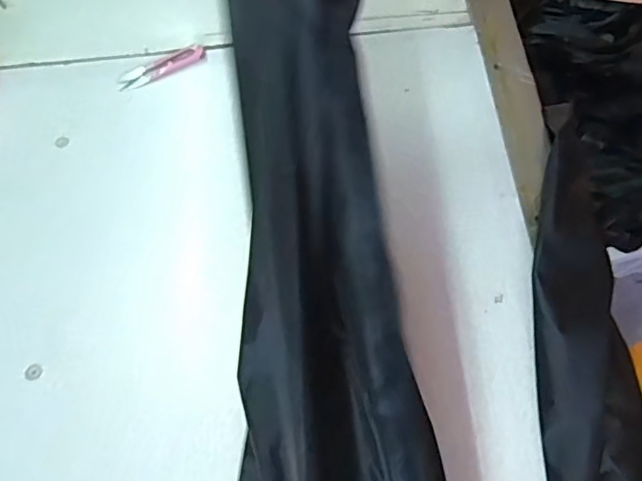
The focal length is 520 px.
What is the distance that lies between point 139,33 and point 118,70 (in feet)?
0.184

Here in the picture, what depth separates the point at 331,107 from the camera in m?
0.313

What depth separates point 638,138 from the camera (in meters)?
0.982

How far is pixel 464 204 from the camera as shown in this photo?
50.7 cm

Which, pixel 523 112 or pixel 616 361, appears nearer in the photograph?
pixel 616 361

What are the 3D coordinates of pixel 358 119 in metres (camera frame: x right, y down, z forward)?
(0.023, -0.074, 0.318)

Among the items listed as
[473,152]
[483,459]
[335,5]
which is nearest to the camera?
[335,5]

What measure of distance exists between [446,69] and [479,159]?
0.390ft

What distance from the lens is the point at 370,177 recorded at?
0.316m

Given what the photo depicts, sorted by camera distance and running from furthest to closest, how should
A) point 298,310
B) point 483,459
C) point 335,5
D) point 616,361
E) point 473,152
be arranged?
point 473,152
point 616,361
point 483,459
point 335,5
point 298,310

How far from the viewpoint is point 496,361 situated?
443 mm

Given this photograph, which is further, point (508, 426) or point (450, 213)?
point (450, 213)

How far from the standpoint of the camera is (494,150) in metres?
0.530

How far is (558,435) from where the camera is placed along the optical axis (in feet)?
1.317

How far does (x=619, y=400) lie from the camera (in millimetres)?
424

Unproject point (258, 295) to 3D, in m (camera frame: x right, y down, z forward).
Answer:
(-0.047, 0.042, 0.398)

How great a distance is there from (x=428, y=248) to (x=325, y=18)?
24.0 cm

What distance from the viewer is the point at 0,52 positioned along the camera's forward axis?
2.032ft

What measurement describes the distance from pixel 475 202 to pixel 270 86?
270mm

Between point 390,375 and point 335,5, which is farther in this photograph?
point 335,5

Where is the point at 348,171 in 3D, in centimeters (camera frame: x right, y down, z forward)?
(1.7, -4.2, 31.7)

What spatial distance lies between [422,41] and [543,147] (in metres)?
0.186

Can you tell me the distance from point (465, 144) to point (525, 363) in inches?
8.96
